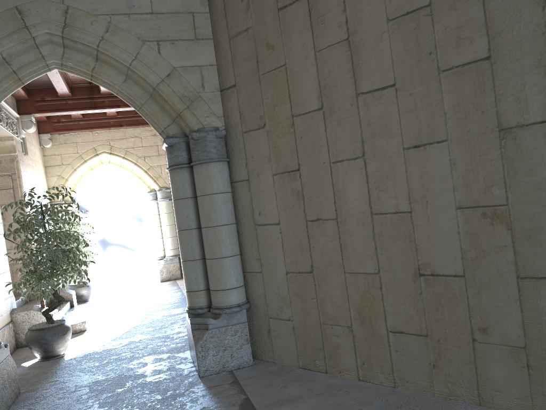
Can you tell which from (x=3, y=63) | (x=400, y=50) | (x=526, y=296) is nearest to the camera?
(x=526, y=296)

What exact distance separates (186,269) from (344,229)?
4.31 ft

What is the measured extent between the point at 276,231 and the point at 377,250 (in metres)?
0.81

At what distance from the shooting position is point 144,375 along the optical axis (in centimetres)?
360

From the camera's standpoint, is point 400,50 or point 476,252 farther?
point 400,50

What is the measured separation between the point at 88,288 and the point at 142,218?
10.6ft

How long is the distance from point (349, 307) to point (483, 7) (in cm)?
175

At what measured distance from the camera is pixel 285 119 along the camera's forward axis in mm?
3100

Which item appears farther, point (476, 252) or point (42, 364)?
point (42, 364)

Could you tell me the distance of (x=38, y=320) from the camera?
5.10 m

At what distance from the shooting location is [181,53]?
3349mm

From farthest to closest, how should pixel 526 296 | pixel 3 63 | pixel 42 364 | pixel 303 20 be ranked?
pixel 42 364, pixel 3 63, pixel 303 20, pixel 526 296

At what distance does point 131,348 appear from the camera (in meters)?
4.42

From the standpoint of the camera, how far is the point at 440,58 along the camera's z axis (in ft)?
7.63

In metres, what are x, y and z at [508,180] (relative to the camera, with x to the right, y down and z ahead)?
(1.08, -0.21, 2.17)

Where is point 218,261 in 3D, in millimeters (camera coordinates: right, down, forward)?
(-394, 251, 3409)

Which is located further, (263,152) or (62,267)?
(62,267)

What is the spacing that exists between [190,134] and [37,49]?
1162 mm

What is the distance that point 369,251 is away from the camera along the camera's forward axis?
109 inches

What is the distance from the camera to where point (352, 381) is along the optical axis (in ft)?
9.62

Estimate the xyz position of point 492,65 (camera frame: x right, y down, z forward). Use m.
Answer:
(1.00, -0.74, 2.16)

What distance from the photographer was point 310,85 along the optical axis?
2919mm

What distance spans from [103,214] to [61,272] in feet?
20.3
